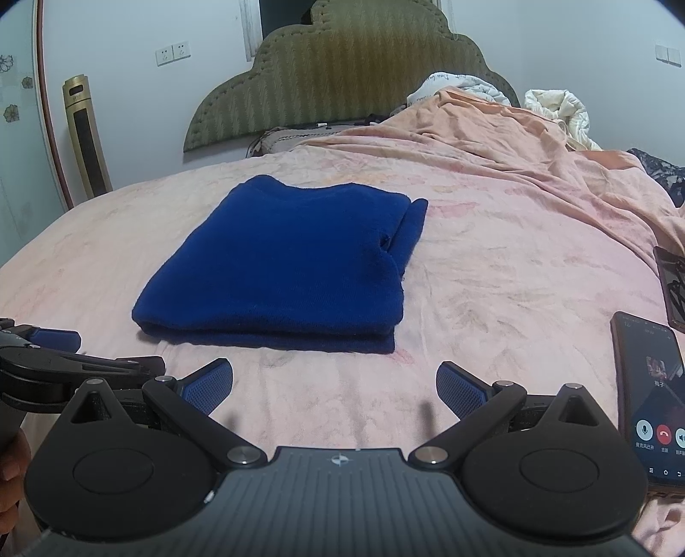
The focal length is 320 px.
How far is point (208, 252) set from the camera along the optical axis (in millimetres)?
264

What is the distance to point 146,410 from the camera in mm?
73

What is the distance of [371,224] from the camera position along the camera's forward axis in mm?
285

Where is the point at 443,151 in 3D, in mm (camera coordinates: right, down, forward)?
(198, -256, 538)

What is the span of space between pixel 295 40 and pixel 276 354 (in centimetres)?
159.1

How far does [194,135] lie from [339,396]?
1546 mm

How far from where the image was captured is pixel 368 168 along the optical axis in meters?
0.550

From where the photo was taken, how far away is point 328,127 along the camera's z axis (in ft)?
4.667

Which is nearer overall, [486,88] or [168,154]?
[486,88]

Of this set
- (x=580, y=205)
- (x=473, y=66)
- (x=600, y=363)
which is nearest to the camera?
(x=600, y=363)

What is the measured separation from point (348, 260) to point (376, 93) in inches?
62.41

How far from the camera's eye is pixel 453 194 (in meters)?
0.402

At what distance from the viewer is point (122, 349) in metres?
0.217

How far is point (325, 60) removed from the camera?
1287 millimetres

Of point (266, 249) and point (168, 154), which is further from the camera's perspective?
point (168, 154)

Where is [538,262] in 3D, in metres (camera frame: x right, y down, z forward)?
(0.194, -0.025, 0.264)

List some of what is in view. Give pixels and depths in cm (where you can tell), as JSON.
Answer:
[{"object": "gold tower fan", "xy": [86, 138], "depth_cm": 93.7}, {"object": "smartphone", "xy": [646, 398]}, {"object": "orange blanket", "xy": [505, 141], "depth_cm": 58.1}, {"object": "pink bedsheet", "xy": [492, 265], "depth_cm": 26.6}, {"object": "white quilt", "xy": [556, 108], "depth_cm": 60.1}, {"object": "green padded headboard", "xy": [342, 78], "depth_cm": 136.4}]

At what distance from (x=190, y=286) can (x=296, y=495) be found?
8.70 inches
